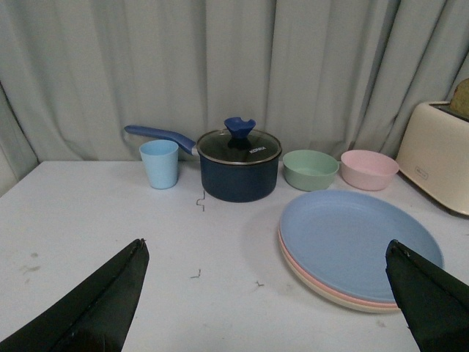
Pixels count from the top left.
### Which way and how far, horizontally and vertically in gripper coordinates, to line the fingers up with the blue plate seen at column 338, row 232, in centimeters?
right 16.3, down 24.7

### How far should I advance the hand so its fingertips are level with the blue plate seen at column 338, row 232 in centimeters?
29.7

